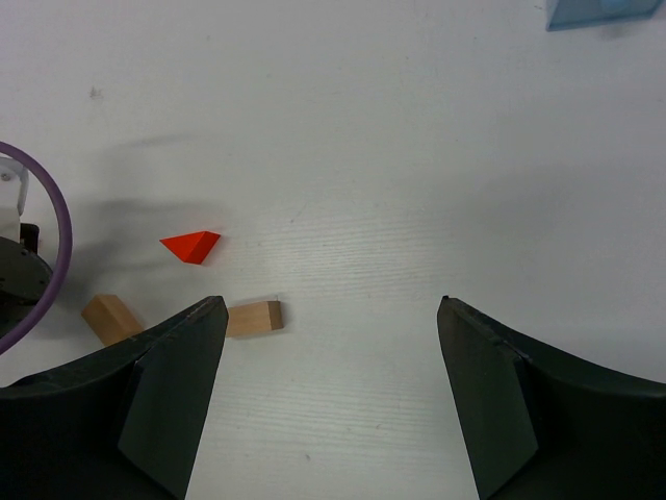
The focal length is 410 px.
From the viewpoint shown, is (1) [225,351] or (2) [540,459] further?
(1) [225,351]

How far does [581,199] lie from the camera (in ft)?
0.983

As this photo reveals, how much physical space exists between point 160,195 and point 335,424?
0.869 feet

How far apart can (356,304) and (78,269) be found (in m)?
0.288

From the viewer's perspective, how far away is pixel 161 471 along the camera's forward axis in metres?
0.095

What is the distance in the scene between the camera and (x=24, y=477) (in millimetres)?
58

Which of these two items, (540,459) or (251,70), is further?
(251,70)

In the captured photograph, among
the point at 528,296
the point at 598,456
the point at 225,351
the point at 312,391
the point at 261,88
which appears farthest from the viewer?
the point at 261,88

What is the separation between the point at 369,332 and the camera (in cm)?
32.8

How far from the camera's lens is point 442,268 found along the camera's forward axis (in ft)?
1.048

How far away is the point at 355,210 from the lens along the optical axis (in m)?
0.344

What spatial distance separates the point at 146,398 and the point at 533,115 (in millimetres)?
331

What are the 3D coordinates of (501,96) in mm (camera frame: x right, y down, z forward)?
(137, -121, 324)

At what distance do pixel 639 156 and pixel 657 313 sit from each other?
0.112m

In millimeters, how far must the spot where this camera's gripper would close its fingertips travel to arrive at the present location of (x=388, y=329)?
187

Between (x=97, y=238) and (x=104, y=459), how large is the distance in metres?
0.392

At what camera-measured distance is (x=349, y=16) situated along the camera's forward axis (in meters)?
0.368

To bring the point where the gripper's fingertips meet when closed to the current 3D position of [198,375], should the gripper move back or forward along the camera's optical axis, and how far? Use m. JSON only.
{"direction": "back", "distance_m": 0.030}

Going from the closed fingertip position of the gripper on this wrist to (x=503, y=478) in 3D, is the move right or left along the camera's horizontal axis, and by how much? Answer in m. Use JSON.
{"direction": "right", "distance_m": 0.039}

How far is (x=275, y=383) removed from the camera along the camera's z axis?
0.343 m

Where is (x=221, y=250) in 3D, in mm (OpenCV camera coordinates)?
(-98, 2, 372)

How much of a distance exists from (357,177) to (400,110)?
6.6cm

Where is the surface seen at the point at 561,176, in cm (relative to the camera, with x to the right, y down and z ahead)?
(17.4, -5.4, 30.5)

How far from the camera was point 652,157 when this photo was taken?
291 millimetres

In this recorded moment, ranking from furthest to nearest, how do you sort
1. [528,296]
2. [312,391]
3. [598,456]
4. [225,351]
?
1. [225,351]
2. [312,391]
3. [528,296]
4. [598,456]

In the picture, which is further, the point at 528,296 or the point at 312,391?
the point at 312,391

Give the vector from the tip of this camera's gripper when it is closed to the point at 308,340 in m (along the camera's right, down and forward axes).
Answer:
(-0.017, 0.055, 0.192)
